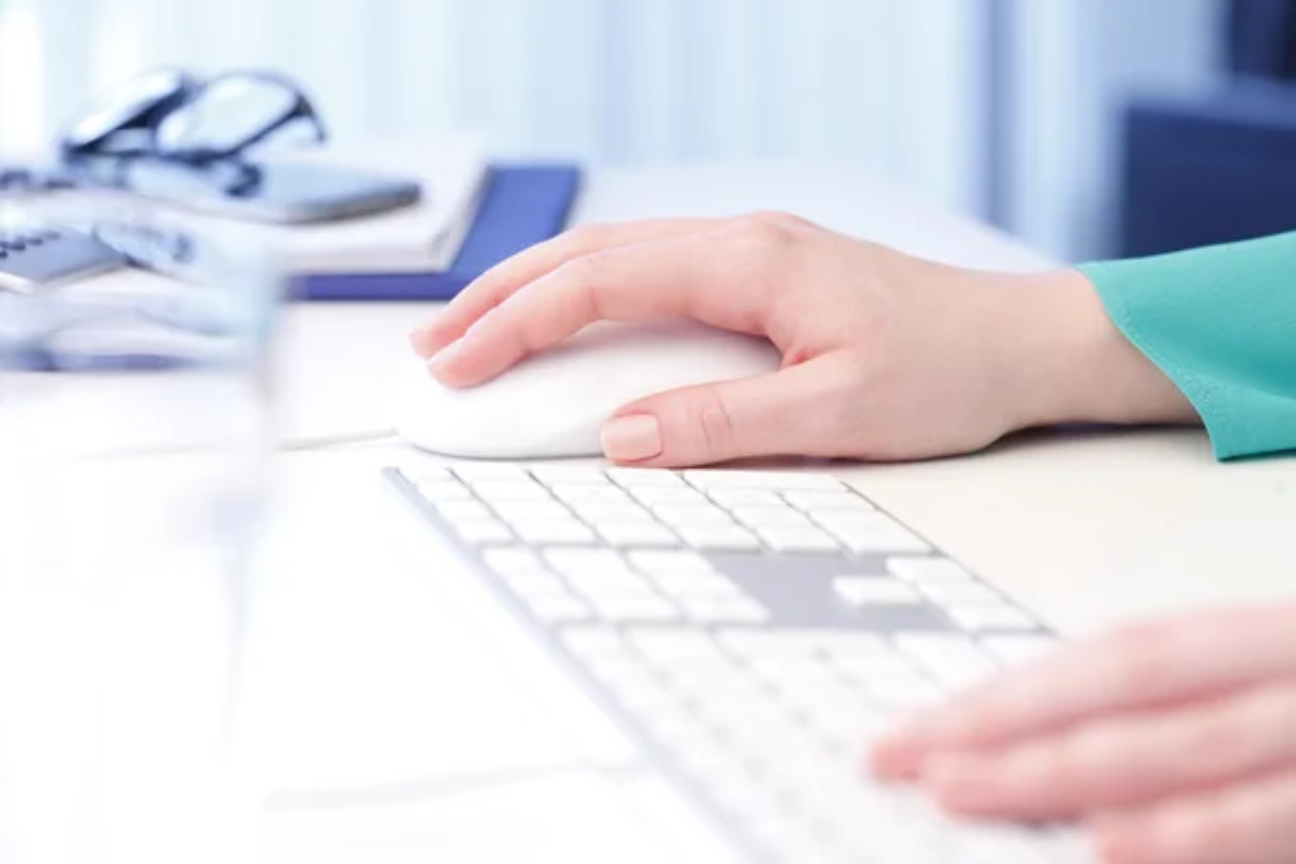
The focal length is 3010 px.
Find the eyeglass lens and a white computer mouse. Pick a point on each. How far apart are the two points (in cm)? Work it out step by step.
Eyeglass lens: pixel (227, 115), depth: about 124.6 cm
White computer mouse: pixel (573, 392), depth: about 84.5 cm
Offset in the image plane: about 19.4 cm
Depth offset = 124.6 - 84.5 = 40.1 cm
Total distance = sqrt(offset in the image plane^2 + depth offset^2) = sqrt(19.4^2 + 40.1^2) = 44.5 cm
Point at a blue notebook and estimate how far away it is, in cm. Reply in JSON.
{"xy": [484, 245], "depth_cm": 111.2}
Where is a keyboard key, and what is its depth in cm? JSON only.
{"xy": [763, 480], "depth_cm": 80.5}
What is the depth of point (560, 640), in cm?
68.8
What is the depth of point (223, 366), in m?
0.733
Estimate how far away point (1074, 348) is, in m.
0.865
